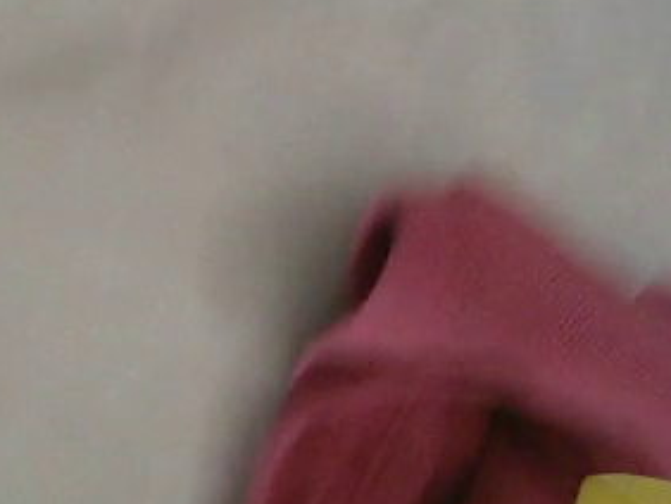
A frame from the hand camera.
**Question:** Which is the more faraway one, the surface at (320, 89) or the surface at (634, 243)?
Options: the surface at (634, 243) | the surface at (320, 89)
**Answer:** the surface at (634, 243)

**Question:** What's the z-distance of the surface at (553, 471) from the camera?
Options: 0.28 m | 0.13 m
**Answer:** 0.28 m

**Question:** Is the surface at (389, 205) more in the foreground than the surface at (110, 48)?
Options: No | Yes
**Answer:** No

